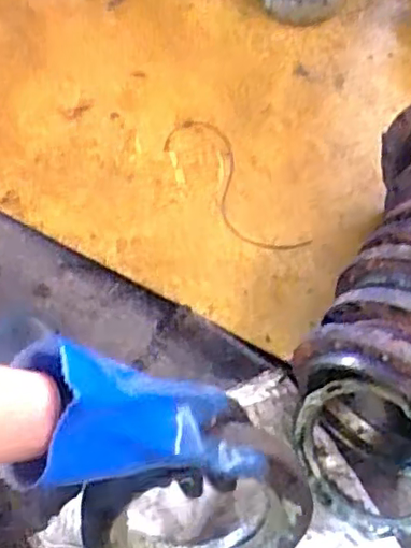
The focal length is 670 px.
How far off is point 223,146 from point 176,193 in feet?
0.340

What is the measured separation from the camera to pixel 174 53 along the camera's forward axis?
93.4cm

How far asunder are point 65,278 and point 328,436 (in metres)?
0.339

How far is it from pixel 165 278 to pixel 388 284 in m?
0.259

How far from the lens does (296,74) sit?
3.094 ft

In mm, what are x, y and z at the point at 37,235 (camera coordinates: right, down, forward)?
(-204, -46, 799)

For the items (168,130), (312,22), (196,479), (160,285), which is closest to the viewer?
(196,479)

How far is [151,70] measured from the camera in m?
0.920

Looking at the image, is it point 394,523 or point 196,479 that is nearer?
point 196,479

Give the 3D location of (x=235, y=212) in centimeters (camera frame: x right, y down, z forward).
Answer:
(3.5, -7.6, 83.8)

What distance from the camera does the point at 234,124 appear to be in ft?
2.944

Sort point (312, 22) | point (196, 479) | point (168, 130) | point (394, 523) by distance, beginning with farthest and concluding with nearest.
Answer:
1. point (312, 22)
2. point (168, 130)
3. point (394, 523)
4. point (196, 479)

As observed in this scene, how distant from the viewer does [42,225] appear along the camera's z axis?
31.66 inches

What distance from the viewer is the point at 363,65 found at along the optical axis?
0.952 metres

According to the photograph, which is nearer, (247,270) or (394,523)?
(394,523)

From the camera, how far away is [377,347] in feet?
1.933

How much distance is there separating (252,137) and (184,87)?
0.115 meters

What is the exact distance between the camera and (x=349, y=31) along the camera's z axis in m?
0.995

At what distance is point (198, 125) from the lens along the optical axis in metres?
0.888

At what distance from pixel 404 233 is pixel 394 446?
0.731 feet

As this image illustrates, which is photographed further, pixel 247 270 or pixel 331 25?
pixel 331 25

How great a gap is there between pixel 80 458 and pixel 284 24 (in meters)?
0.734

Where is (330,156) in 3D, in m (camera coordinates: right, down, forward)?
(0.159, -0.151, 0.889)
